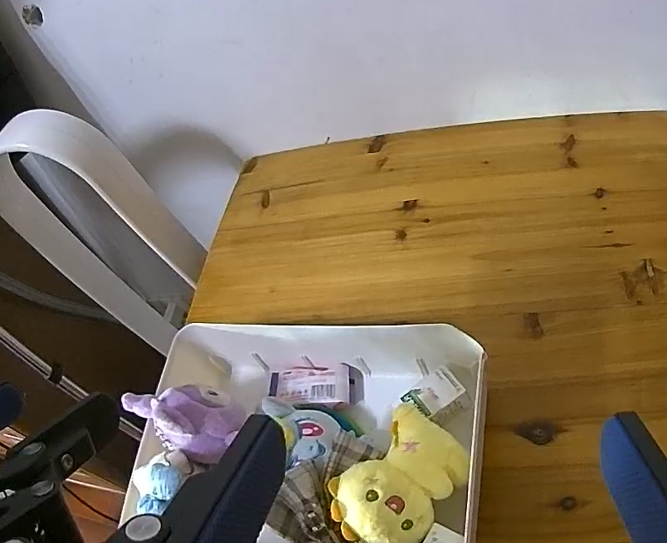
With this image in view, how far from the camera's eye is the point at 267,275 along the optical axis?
0.647 m

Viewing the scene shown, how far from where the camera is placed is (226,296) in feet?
2.142

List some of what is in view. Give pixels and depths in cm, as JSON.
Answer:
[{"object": "yellow plush", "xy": [392, 496], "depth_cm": 34.4}]

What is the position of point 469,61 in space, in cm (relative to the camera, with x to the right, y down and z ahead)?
(16.6, -27.3, 60.2)

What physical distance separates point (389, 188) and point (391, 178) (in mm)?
17

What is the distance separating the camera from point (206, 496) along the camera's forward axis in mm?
84

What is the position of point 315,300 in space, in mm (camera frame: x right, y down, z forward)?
(-21, 33, 590)

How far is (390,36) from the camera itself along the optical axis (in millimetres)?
598

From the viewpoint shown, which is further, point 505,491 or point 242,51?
point 242,51

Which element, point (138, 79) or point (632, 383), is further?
point (138, 79)

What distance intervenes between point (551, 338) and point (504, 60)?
36.6 centimetres

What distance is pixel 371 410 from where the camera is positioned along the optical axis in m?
0.472

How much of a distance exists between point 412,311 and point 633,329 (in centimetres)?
22.6

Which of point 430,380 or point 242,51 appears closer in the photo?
point 430,380

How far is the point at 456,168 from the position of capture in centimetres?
63.2

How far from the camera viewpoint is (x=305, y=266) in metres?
0.630

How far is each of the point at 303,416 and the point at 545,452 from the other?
0.699 ft

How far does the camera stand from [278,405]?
18.00 inches
